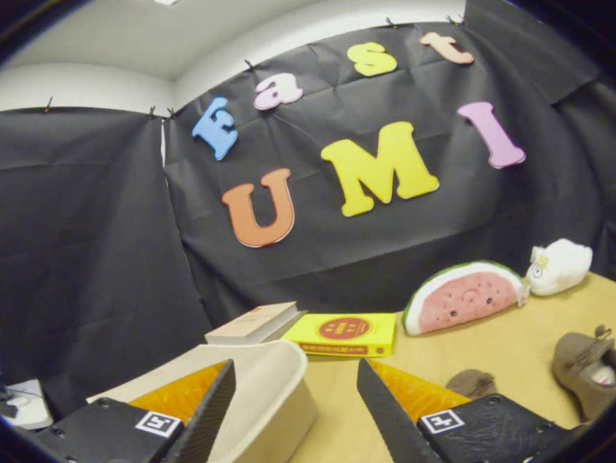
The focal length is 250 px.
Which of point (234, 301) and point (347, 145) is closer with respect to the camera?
point (347, 145)

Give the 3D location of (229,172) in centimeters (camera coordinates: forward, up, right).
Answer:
(108.0, 31.3, -35.5)

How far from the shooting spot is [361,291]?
0.862 m

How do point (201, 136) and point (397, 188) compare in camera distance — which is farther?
point (201, 136)

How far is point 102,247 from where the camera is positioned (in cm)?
79.6

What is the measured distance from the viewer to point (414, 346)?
460 millimetres

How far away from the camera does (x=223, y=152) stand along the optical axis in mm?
1075

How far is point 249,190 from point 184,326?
763 millimetres

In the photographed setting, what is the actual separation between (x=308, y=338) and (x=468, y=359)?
359mm

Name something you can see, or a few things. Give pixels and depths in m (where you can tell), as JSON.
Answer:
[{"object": "yellow book", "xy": [347, 333], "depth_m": 0.524}, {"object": "white plush", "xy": [560, 265]}, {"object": "watermelon plush", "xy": [464, 296], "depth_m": 0.456}, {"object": "tan counter", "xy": [499, 347], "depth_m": 0.314}, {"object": "paler book", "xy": [253, 323], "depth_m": 0.647}]

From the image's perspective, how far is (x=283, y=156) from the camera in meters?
0.986

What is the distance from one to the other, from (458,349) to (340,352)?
10.15 inches

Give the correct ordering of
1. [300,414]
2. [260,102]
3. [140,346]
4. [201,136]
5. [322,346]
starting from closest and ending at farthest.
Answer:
[300,414] < [322,346] < [140,346] < [260,102] < [201,136]

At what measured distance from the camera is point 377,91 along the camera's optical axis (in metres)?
0.824

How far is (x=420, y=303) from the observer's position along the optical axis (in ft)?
1.647

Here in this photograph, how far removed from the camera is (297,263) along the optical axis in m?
0.957

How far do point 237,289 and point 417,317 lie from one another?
787 mm

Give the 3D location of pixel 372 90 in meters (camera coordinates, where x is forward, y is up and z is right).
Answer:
(0.831, 0.654, 0.259)
